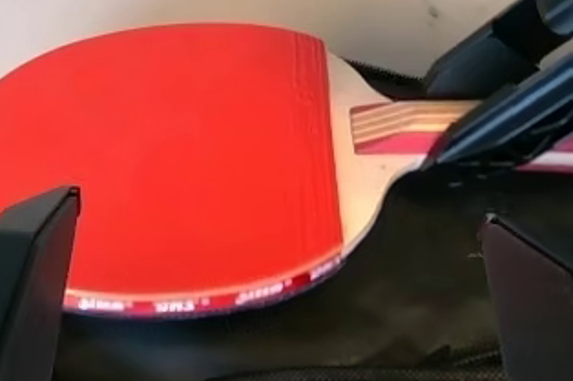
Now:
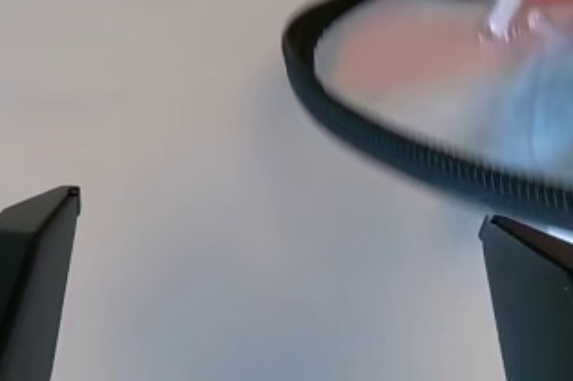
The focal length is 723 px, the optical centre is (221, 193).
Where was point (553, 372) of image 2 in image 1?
on the gripper
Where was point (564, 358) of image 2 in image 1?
on the gripper
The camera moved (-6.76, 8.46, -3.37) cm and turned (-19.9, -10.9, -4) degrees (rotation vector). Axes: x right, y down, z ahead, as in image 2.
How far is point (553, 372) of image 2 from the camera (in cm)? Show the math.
In image 1: it moves with the camera, so can't triangulate
Depth by eye ≈ 10.1 cm
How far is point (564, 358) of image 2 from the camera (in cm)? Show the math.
In image 1: it moves with the camera, so can't triangulate
Depth by eye ≈ 9.8 cm
